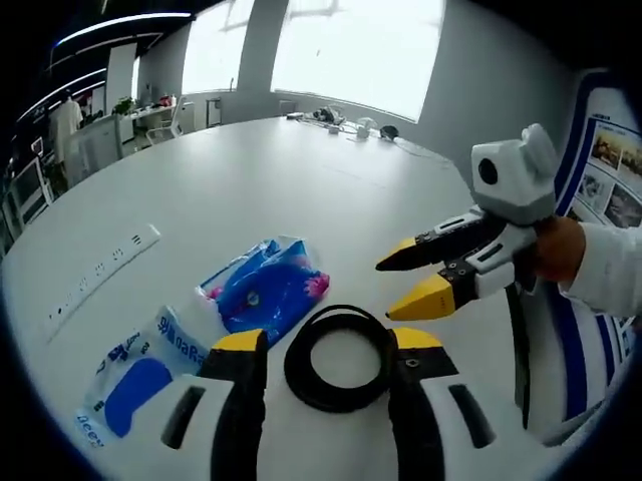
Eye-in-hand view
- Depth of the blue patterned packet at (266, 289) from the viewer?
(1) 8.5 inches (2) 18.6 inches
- (1) 8.5 inches
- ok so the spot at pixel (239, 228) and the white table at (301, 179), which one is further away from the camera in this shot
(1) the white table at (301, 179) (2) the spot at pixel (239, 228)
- (1) the white table at (301, 179)
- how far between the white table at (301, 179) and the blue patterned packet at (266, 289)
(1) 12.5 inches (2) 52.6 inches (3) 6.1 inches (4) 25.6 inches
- (1) 12.5 inches
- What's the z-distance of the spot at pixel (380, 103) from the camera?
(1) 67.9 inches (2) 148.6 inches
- (1) 67.9 inches
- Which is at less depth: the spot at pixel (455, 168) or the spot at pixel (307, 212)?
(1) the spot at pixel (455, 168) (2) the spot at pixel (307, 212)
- (2) the spot at pixel (307, 212)
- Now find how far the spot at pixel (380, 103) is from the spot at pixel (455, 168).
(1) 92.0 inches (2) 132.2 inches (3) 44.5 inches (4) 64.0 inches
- (3) 44.5 inches
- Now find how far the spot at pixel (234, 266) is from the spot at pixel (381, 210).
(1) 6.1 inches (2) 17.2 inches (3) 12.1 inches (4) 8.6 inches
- (3) 12.1 inches
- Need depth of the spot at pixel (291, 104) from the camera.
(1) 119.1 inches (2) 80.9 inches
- (2) 80.9 inches
